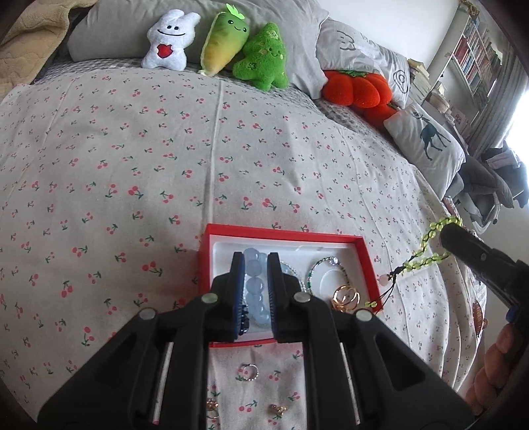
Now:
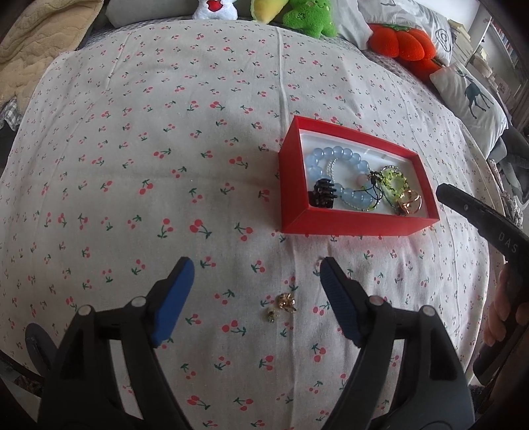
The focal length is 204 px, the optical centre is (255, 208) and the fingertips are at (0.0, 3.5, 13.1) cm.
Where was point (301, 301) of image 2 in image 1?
[225, 404]
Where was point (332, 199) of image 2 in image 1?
[245, 321]
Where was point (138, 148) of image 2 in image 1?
[59, 240]
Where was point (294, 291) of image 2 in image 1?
[216, 397]
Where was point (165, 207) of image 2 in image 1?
[84, 314]
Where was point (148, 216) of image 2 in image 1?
[71, 322]
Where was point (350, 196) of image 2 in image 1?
[266, 319]
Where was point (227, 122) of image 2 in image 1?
[143, 215]
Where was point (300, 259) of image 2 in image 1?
[221, 368]
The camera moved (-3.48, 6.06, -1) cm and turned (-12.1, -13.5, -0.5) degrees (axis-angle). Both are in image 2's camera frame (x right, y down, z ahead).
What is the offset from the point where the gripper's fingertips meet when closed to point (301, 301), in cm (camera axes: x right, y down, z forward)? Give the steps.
Same point in image 1: (225, 404)
Lens distortion: too large to triangulate
Estimated depth ≈ 15.4 cm
Right of the camera ≈ 3.9 cm
Down from the camera ≈ 7.7 cm
Offset = (right, down, depth) - fingertips = (3.9, 7.7, 15.4) - (0.0, 3.5, 13.1) = (3.9, 4.2, 2.3) cm
Between the fingers? no
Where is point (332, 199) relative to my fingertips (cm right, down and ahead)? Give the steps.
Same point in image 1: (245, 321)
Lens distortion: too large to triangulate
Estimated depth ≈ 14.2 cm
Right of the camera ≈ 5.6 cm
Down from the camera ≈ -0.7 cm
Offset = (right, down, depth) - fingertips = (5.6, -0.7, 14.2) - (0.0, 3.5, 13.1) = (5.6, -4.2, 1.1) cm
Between the fingers? no
